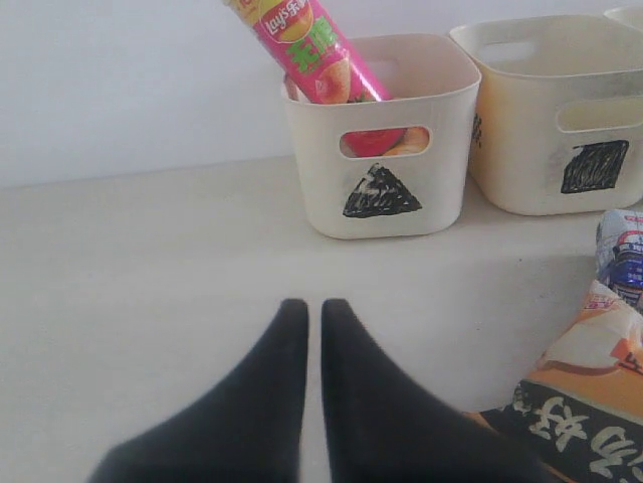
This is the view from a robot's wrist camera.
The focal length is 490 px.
Not the pixel distance, the real one: how far is pixel x=495, y=212 from pixel x=225, y=220? Answer in centimetres.
28.5 cm
Which is the closer of the two, pixel x=608, y=174 or pixel x=89, y=229?
pixel x=608, y=174
Need depth of pixel x=408, y=178 from the camera. Answer in centimetres.
43.6 cm
Camera distance of pixel x=495, y=212? Answer in centimetres.
50.2 cm
Judging from the image, how far is pixel x=89, y=229 from pixel x=108, y=15? Answer in centimetres.
24.7 cm
